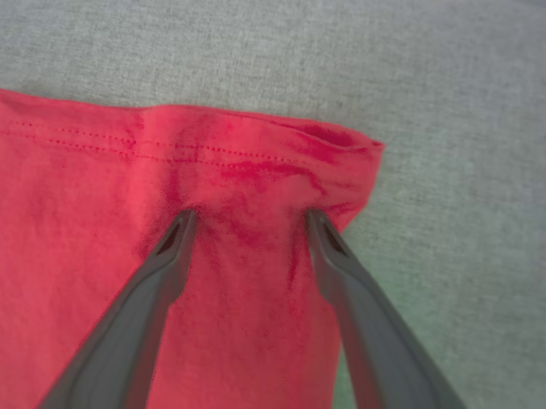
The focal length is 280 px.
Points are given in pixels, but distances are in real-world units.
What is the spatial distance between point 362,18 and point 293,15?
0.029m

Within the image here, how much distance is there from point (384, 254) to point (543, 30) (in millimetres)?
115

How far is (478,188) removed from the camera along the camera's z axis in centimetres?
11.4

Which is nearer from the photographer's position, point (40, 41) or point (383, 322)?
point (383, 322)

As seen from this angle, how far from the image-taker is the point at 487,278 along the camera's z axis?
113 mm

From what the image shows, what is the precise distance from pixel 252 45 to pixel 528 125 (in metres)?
0.117

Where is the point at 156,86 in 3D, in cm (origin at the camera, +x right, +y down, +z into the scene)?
(-5.4, -5.5, 12.2)

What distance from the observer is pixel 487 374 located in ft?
0.370

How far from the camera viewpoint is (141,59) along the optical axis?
0.121 m

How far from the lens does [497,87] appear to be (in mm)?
115

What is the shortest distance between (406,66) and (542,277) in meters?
0.099

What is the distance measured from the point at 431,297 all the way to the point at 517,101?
0.281ft

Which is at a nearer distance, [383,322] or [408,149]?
[383,322]

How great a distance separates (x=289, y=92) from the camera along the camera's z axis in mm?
122

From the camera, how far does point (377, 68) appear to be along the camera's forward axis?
0.117 metres

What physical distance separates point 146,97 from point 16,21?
3.22 inches

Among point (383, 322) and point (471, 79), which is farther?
point (471, 79)

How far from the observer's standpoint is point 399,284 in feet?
0.374

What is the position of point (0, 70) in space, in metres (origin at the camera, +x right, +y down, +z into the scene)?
(-0.137, -0.068, 0.122)

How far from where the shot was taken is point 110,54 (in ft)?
0.395

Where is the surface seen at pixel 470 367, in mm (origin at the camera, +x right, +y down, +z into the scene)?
(78, 65, 113)
